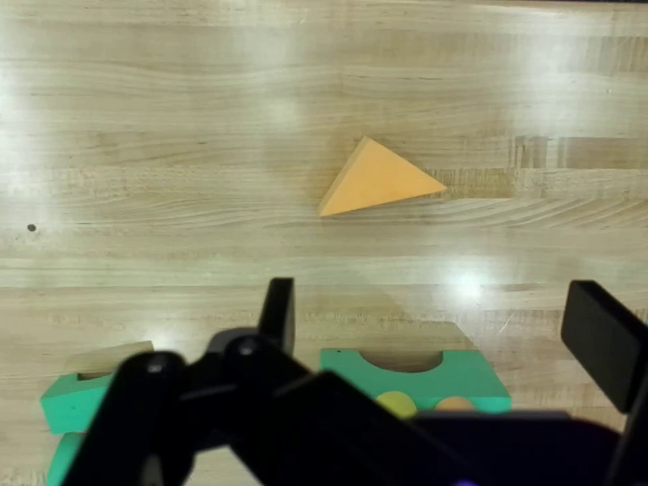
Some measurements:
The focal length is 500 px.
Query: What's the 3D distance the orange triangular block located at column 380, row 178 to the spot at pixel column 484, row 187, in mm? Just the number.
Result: 106
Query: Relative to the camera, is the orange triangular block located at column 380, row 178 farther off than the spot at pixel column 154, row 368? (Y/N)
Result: Y
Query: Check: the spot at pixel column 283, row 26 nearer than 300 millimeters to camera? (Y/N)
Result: N
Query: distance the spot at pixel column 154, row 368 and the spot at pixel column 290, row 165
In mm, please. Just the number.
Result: 325
